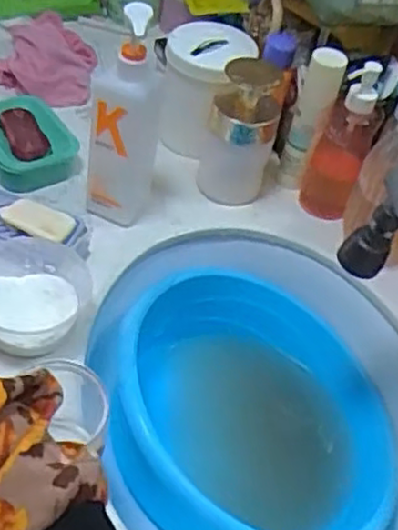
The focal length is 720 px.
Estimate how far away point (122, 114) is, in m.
0.729
